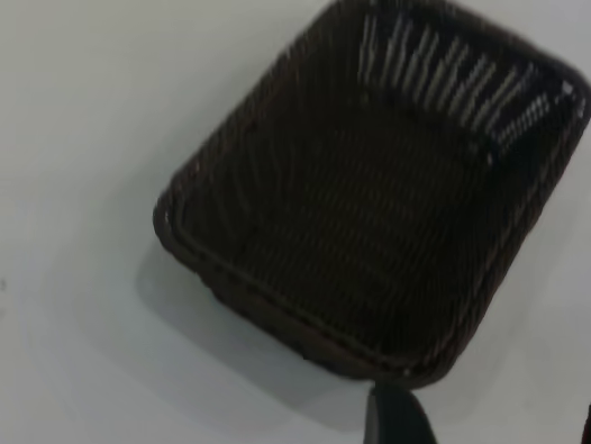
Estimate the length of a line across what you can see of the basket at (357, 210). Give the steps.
Actual span ≈ 19.8 cm
Edges: (244, 100), (514, 257)
Span in the image = √((514 - 244)² + (257 - 100)²) = 312 px
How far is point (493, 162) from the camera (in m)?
0.554
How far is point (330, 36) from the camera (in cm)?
48.5
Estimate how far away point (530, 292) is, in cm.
52.7
